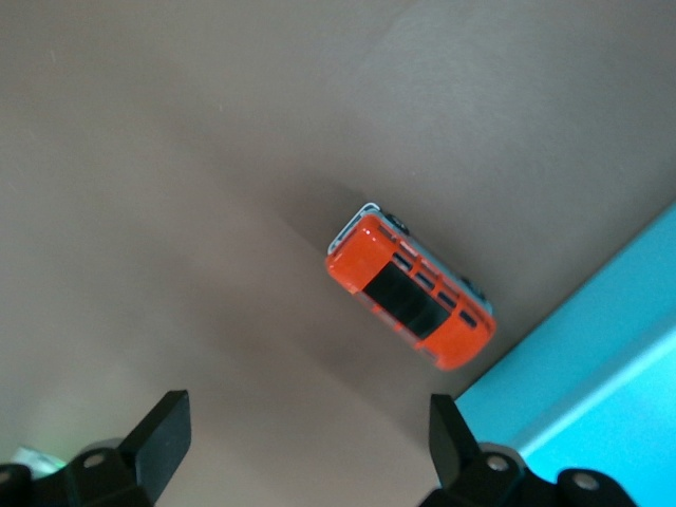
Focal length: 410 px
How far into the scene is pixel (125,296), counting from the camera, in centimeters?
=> 34.6
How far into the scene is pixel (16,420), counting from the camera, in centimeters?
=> 41.1
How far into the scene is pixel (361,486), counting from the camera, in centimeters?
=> 36.0
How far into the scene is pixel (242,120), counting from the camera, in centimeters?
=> 28.9
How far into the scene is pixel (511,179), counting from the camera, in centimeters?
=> 27.0
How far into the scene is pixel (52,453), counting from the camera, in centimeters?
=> 41.6
